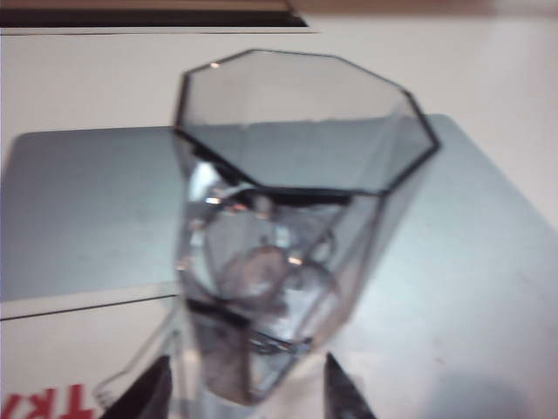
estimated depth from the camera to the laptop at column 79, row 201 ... 9 inches
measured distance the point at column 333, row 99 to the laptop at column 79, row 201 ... 9 inches
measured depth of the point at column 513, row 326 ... 8 inches
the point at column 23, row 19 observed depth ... 17 inches
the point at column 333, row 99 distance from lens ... 14 inches
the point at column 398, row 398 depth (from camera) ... 7 inches
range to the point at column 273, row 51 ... 17 inches
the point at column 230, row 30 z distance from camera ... 18 inches
